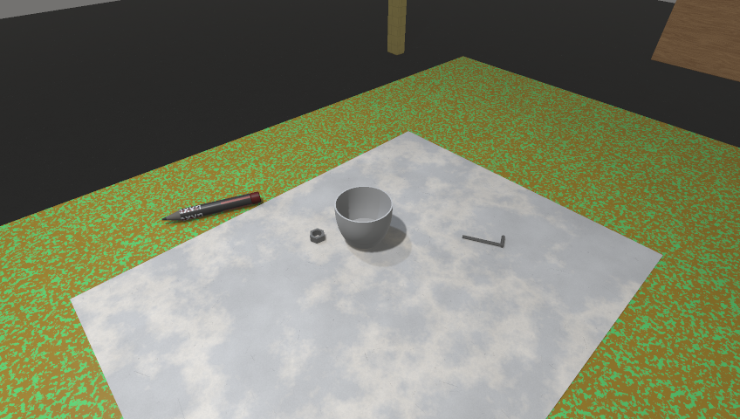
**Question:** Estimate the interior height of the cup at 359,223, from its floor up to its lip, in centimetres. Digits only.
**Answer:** 3.5

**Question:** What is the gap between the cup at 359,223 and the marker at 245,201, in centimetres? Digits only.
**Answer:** 9.6

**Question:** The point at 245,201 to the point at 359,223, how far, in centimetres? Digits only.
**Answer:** 14.2

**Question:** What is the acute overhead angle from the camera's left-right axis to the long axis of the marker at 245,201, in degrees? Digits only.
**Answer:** 22

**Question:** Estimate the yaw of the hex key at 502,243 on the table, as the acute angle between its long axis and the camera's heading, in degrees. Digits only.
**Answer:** 70

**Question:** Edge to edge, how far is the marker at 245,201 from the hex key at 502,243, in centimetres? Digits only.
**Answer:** 21.0

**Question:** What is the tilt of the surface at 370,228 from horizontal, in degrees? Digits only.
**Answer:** 88

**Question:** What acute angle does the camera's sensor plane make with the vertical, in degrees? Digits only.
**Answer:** 40

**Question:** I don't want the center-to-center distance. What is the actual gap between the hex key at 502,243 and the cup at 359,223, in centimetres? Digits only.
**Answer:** 7.1

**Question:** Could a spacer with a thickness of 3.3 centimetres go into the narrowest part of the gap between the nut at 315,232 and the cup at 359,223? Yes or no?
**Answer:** No.

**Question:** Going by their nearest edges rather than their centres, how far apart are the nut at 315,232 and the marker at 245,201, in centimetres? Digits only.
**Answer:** 7.5

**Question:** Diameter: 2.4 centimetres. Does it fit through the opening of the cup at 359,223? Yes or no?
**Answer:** Yes.

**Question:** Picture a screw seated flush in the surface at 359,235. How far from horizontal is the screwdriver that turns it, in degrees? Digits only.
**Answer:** 7

